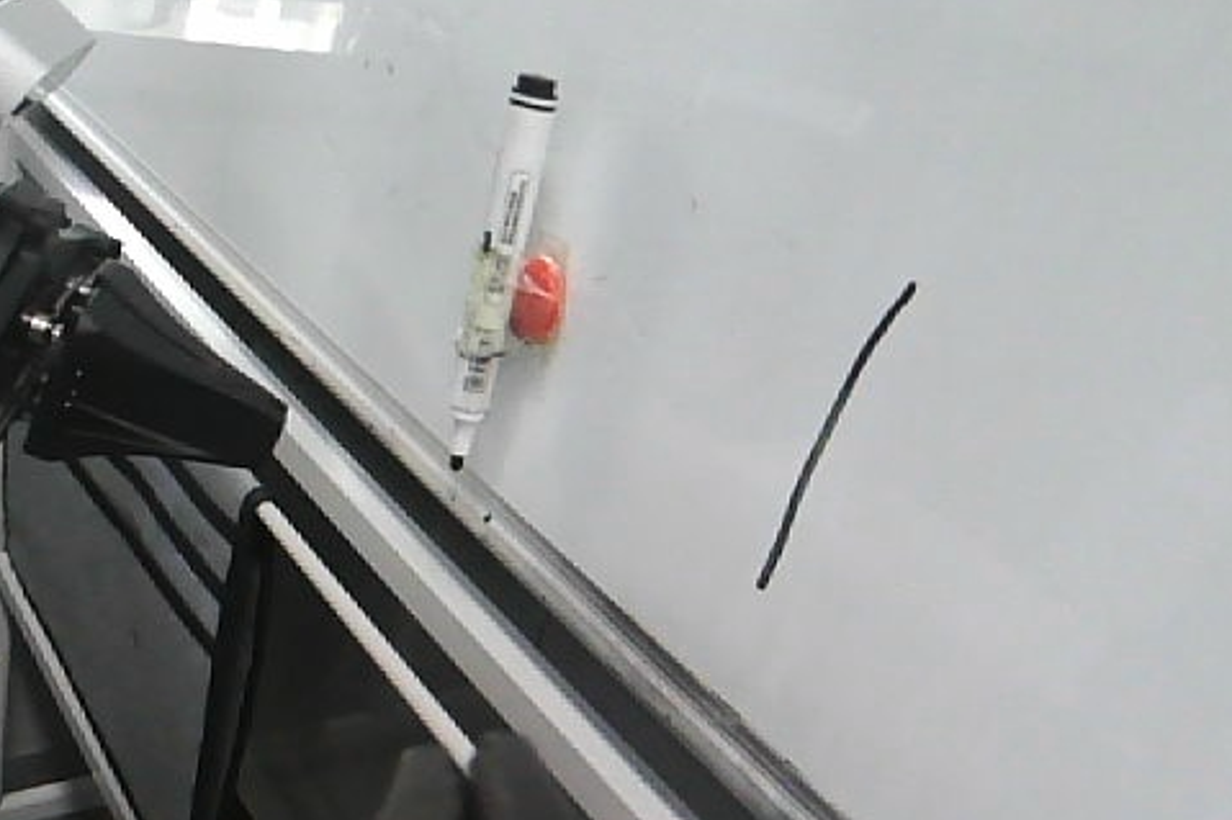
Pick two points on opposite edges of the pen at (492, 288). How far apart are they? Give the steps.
Real size ≈ 14.6 cm
Endpoints: (455, 469), (537, 76)
Size in the image = √((537 − 455)² + (469 − 76)²) = 401 px
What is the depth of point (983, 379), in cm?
29.3
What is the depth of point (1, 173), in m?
0.939
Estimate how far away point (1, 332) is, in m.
0.344
